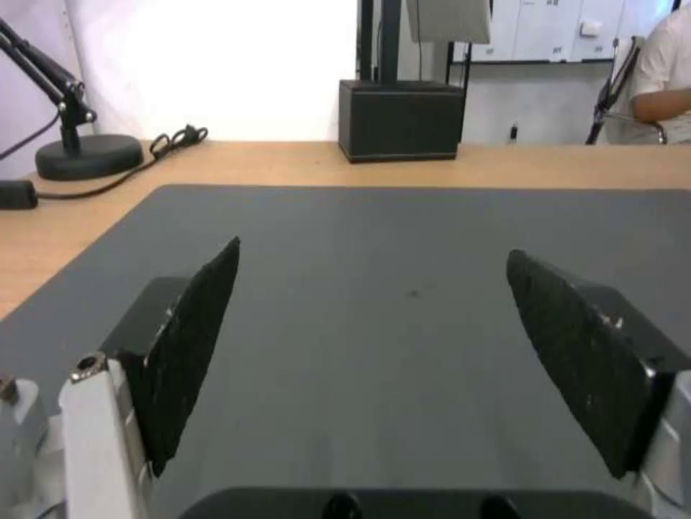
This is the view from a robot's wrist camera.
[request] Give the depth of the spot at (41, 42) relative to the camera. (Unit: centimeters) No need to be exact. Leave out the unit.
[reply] 63
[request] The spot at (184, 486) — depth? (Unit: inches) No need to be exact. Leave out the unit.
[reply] 7
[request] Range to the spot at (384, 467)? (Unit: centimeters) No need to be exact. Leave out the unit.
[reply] 19
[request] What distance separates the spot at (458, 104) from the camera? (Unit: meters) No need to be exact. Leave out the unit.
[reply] 0.61
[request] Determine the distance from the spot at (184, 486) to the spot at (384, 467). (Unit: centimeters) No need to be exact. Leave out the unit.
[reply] 10
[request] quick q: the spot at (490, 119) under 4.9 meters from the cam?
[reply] yes
